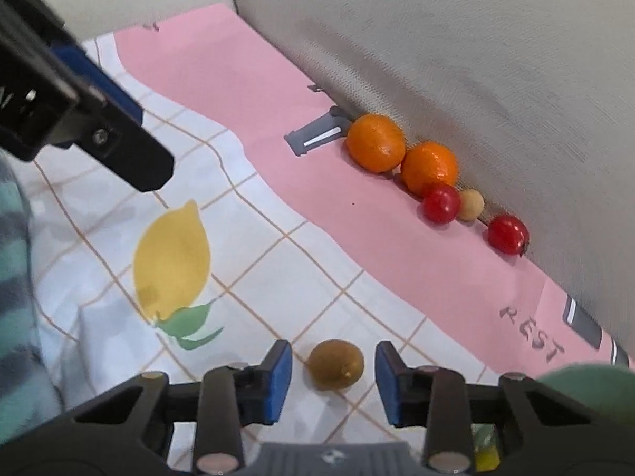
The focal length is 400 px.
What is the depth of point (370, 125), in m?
0.29
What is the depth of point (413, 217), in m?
0.29
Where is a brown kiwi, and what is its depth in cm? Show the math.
Position in the image: (336, 366)
Opposite edges: (308, 374), (363, 355)
Size in pixels = sqrt((363 - 308)^2 + (374 - 355)^2) = 58 px
Actual size ≈ 3.0 cm
Distance from the camera = focal length * actual size / size in pixels = 400 * 3.0 / 58 = 20.7 cm
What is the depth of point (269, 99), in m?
0.31
